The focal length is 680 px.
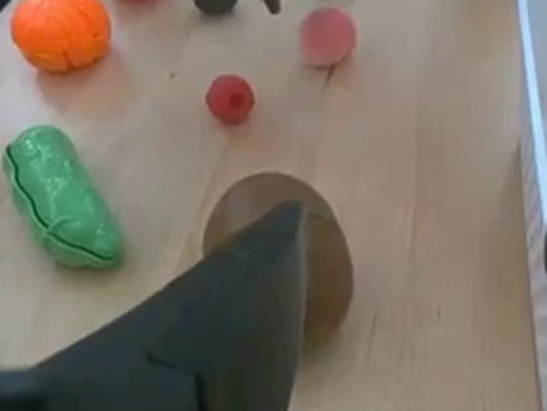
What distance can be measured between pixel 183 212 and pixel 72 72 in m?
0.141

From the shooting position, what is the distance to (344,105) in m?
0.351

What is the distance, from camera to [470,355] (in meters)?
0.246

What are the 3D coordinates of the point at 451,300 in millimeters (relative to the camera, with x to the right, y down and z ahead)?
(70, 37, 262)

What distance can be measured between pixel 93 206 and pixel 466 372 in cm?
16.2

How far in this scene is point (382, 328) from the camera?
10.21 inches

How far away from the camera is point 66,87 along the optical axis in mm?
394

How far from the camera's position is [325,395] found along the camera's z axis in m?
0.245

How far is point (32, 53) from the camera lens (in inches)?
15.30

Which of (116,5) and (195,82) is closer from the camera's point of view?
(195,82)

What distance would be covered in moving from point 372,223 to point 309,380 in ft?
0.250

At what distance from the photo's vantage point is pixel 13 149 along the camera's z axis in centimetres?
32.1

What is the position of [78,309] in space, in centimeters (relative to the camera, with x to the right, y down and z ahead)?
(-7.6, 4.0, 28.6)

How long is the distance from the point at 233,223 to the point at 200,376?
183mm

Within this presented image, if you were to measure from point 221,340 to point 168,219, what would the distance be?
24.7 cm

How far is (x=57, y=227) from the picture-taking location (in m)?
0.288

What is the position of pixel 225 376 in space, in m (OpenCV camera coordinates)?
(-0.004, 0.017, 0.070)

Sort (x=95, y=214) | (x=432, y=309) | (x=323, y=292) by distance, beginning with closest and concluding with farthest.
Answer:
(x=323, y=292) < (x=432, y=309) < (x=95, y=214)

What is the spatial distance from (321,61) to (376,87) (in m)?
0.034

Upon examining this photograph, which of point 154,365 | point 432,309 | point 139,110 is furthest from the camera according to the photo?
point 139,110

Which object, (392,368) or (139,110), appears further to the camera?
(139,110)

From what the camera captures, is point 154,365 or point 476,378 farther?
point 476,378

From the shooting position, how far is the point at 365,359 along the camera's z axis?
25.2 cm
